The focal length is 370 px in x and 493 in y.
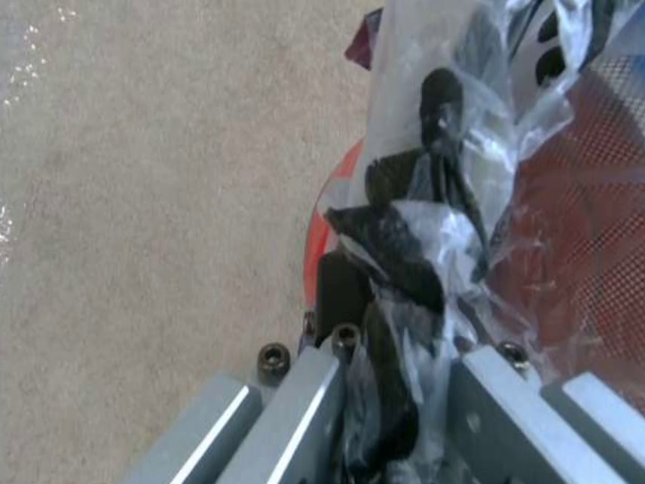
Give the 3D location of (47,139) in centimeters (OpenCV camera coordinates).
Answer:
(-28.6, -8.0, 38.2)

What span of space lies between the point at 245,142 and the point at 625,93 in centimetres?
38.9

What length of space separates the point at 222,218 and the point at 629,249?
0.38 m

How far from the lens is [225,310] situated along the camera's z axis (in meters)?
0.43

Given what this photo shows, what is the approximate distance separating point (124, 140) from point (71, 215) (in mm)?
82

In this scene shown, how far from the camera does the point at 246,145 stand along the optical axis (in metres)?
0.47

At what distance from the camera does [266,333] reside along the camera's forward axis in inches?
17.49

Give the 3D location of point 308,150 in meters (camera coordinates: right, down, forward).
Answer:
(-0.019, -0.094, 0.499)

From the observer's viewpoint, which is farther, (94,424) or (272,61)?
(272,61)

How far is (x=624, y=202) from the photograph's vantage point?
175mm

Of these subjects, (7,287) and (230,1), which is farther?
(230,1)

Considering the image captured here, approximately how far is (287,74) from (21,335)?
37.1 cm

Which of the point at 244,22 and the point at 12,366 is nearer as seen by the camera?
the point at 12,366

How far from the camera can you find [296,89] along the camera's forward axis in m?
0.51

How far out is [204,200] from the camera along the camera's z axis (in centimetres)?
43.9

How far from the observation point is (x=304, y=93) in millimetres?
509

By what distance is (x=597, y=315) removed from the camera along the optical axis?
0.19 metres

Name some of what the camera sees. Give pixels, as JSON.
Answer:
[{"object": "clear bag liner", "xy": [460, 147]}]
